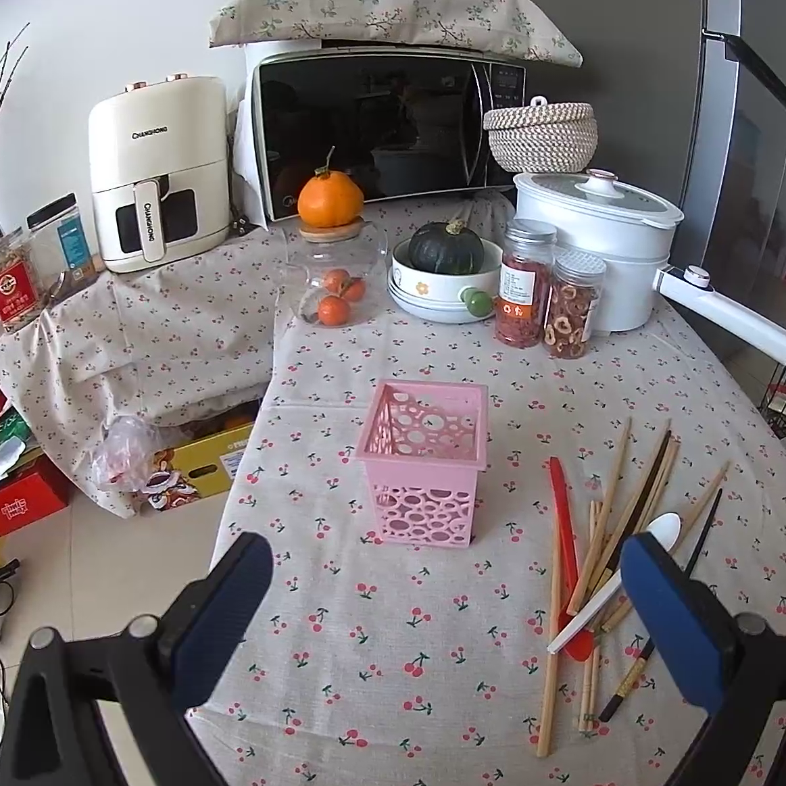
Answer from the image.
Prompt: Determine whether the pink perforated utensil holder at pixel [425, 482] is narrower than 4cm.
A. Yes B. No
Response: B. No

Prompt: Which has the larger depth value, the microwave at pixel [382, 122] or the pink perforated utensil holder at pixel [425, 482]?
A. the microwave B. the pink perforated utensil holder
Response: A. the microwave

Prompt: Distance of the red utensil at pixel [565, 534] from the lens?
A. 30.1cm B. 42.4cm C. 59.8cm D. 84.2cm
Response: A. 30.1cm

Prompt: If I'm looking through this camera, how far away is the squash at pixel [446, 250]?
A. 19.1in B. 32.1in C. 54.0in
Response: A. 19.1in

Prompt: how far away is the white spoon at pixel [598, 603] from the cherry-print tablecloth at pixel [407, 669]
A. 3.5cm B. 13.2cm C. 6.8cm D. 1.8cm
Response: B. 13.2cm

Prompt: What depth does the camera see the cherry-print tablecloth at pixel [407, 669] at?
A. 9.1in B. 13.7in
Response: A. 9.1in

